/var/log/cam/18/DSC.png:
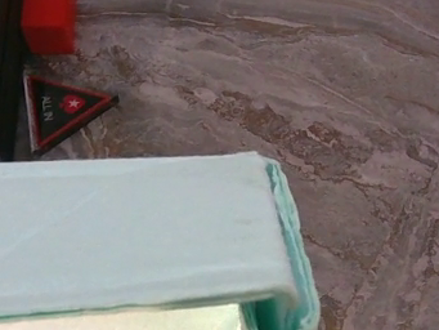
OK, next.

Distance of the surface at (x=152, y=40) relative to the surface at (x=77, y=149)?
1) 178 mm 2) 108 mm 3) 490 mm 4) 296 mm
2
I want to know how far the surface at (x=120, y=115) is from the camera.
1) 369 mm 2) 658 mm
1
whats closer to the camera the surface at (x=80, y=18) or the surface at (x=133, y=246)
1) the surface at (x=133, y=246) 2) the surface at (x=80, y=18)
1
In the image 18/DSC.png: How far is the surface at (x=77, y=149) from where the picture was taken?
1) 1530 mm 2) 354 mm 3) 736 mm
2
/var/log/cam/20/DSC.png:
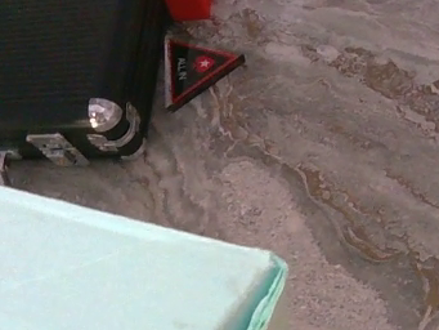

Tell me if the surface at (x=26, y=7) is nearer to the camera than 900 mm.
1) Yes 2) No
1
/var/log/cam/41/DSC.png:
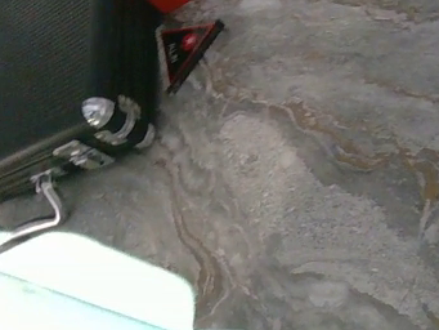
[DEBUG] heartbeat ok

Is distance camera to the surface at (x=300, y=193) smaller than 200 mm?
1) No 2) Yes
1
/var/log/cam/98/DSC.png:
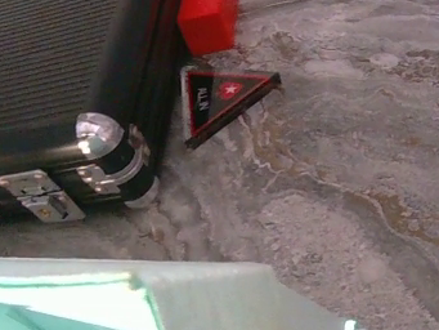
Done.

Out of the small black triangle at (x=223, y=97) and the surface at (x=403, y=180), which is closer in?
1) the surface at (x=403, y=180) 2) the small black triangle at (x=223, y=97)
1
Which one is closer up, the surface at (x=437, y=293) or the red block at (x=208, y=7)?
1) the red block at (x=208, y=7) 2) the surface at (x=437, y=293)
2
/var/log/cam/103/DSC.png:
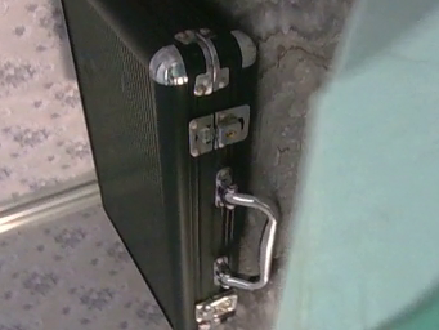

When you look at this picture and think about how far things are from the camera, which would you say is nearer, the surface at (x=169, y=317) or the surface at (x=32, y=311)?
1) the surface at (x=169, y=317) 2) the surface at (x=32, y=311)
1
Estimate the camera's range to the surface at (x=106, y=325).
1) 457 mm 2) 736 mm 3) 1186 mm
2
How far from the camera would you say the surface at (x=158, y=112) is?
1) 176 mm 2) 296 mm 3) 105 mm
2
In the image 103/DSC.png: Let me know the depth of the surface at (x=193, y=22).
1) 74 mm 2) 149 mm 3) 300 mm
3
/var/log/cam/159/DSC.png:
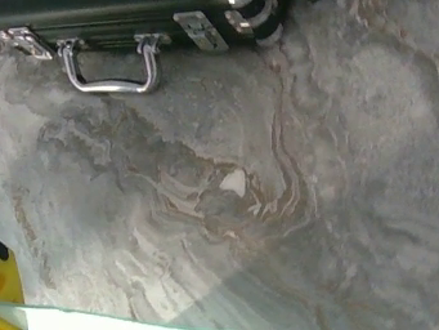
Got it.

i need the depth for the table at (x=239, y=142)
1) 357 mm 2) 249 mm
1
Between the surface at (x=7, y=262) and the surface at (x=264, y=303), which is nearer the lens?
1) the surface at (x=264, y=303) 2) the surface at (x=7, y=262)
2
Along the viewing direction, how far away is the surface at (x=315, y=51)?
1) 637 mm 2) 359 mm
2
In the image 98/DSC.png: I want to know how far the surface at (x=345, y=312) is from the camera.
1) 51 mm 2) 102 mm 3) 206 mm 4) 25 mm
3
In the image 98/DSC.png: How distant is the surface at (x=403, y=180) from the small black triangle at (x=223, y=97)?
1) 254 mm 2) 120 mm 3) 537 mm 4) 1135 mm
2
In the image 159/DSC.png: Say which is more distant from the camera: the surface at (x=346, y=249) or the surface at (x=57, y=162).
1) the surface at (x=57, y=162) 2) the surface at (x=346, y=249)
1
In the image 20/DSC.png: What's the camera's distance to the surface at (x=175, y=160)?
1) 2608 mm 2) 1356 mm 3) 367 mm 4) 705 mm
3
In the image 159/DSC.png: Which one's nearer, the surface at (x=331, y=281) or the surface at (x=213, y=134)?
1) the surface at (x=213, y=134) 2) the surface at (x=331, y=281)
2
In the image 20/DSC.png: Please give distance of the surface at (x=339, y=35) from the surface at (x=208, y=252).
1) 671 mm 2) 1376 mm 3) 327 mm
3
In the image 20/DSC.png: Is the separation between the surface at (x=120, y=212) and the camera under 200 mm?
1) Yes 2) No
2
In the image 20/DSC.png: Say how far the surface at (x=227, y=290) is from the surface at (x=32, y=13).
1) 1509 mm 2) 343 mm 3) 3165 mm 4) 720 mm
2
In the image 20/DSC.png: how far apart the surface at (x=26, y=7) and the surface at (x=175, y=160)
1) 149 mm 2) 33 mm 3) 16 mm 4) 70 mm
1
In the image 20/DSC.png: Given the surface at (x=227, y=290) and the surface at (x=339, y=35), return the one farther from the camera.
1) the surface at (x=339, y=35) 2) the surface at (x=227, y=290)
1
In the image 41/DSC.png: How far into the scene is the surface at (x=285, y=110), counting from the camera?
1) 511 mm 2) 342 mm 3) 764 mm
2
